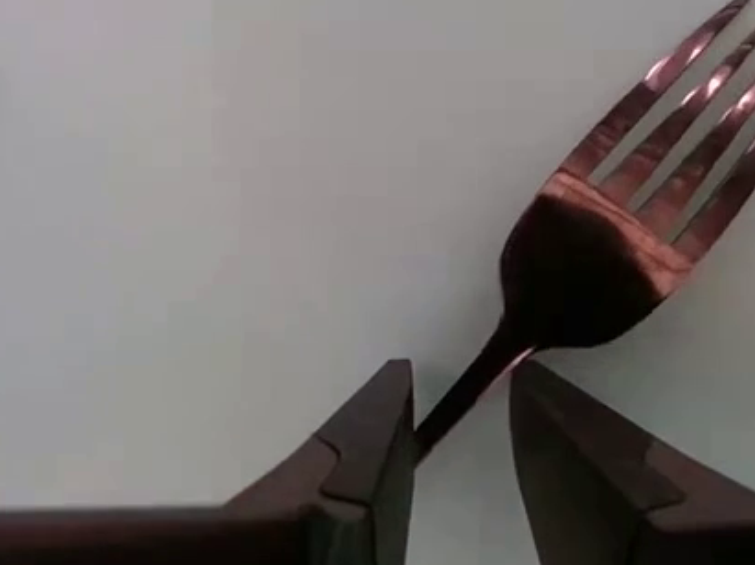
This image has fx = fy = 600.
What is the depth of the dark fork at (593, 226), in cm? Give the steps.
Physical size ≈ 2.7 cm
Endpoints: (544, 186), (673, 290)
Size in pixels = √((673 - 544)² + (290 - 186)²) = 166 px
Depth = focal length · physical size / size in pixels = 600 · 2.7 / 166 = 9.8 cm
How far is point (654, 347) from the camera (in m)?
0.11
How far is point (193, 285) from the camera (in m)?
0.13
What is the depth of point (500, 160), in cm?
11.5
